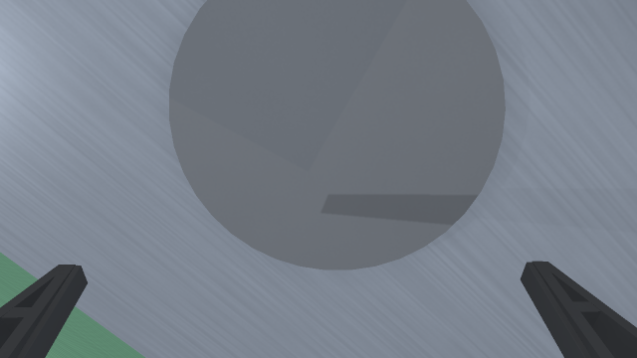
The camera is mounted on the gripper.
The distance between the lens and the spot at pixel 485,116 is 11.6 cm.
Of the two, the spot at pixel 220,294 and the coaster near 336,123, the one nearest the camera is the coaster near 336,123.
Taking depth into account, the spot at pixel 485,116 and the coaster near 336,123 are 4.0 cm apart.
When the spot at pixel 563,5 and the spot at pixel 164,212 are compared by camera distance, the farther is the spot at pixel 164,212.
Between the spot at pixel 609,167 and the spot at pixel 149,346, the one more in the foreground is the spot at pixel 609,167.
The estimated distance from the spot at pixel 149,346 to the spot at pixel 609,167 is 16.4 cm.
